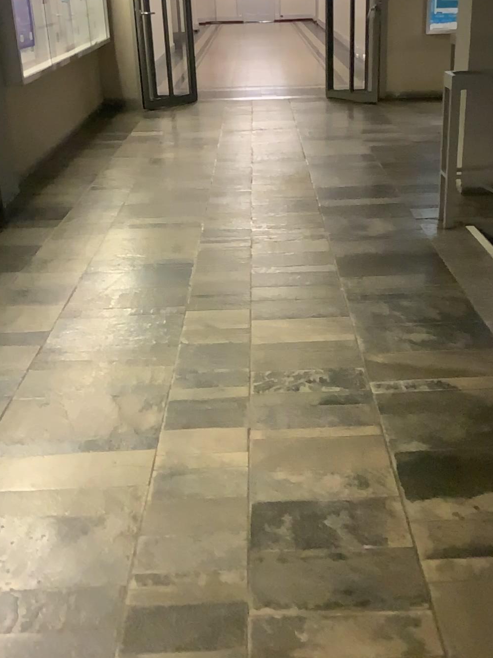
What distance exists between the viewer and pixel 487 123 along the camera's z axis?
4598 millimetres

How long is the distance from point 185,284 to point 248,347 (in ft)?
2.66

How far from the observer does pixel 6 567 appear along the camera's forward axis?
218 centimetres

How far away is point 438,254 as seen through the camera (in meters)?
4.29

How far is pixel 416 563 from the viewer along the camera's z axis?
6.90ft

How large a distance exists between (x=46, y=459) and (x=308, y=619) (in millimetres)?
1088

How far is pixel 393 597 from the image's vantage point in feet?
6.56

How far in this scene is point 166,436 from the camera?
107 inches

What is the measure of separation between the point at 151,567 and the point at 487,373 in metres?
1.55

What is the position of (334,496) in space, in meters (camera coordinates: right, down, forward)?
(0.26, 0.50, 2.39)

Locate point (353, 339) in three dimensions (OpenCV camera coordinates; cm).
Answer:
(45, 5, 335)

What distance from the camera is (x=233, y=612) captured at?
1.98m

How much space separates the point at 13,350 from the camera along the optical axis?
3.40 meters

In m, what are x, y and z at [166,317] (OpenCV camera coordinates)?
(-0.36, -0.05, 3.63)

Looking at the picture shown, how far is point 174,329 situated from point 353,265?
1.14 metres

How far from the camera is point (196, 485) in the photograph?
247 cm
